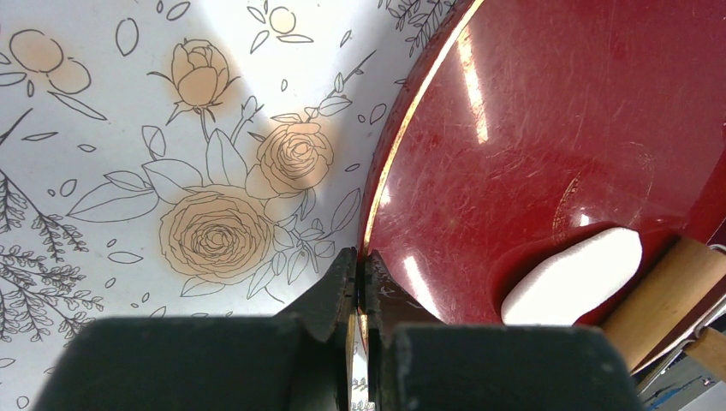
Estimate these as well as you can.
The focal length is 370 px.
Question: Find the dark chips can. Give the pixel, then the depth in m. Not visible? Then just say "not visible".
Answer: not visible

